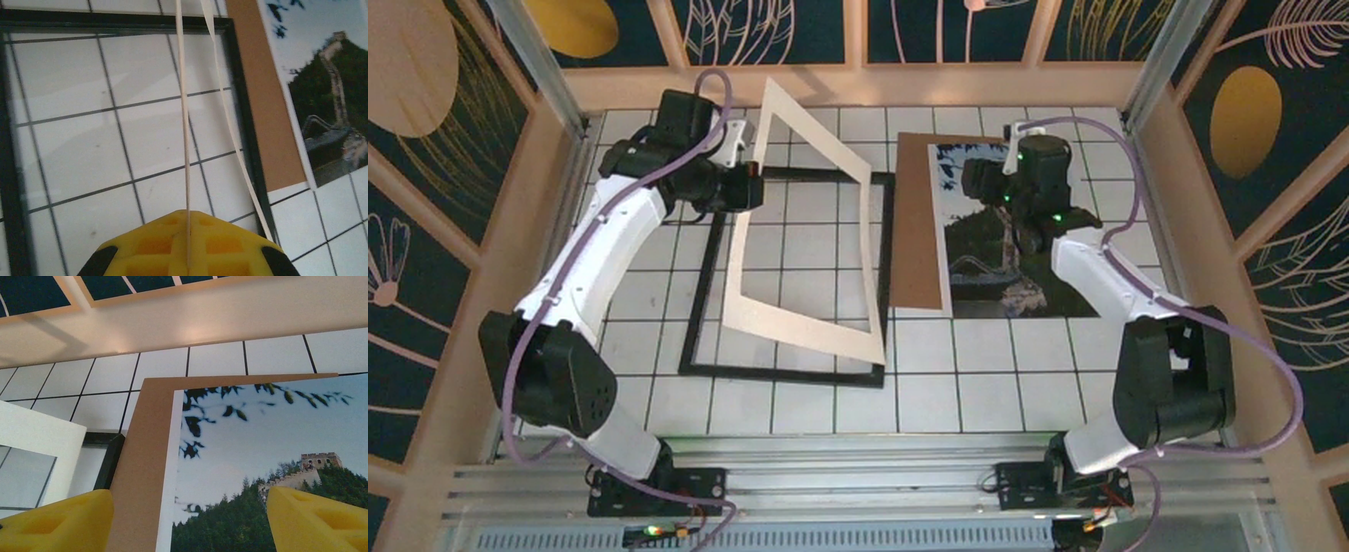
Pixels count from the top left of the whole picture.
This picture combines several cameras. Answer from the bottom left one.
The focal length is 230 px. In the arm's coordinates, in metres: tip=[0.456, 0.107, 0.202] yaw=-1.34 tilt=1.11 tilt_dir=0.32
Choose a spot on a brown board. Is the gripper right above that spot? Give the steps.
Brown board: pixel (146, 448)
Going straight down, the gripper lands at: (223, 551)
Gap right in the picture ~ -0.094 m
Gap up in the picture ~ 0.132 m
Picture right, in the arm's axes = (cos(yaw), sin(yaw)) = (cos(-1.34), sin(-1.34)) = (0.229, -0.973)
Picture up, in the arm's axes = (-sin(yaw), cos(yaw)) = (0.973, 0.229)
Move = gap right * picture right + gap up * picture up = -0.094 * (0.229, -0.973) + 0.132 * (0.973, 0.229) = (0.107, 0.122) m
Target = tip + move = (0.456, 0.107) + (0.107, 0.122) = (0.563, 0.229) m
Length of the move = sqrt(0.107**2 + 0.122**2) = 0.162 m
Lined up (within 0.02 m)? 0.162 >= 0.02, so no
